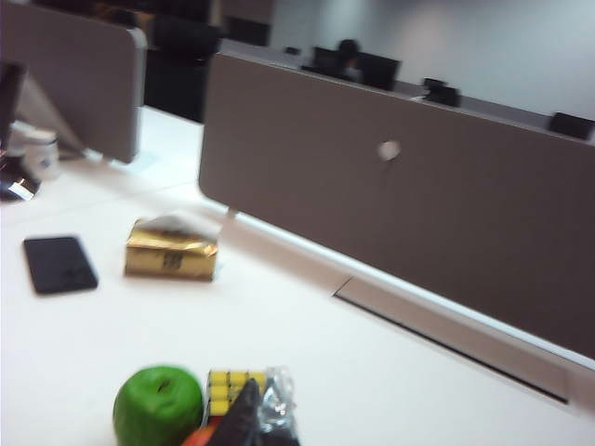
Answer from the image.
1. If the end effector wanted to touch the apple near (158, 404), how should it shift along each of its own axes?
left 0.117 m, down 0.238 m and forward 0.161 m
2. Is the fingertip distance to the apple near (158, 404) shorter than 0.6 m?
yes
